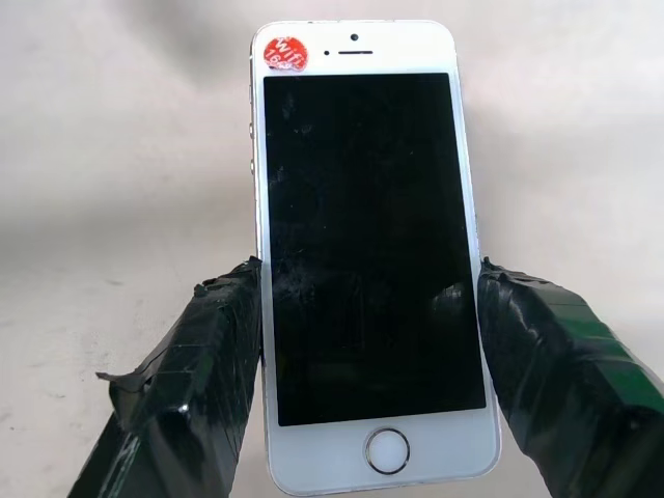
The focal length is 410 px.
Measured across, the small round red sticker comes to 1.2 centimeters.
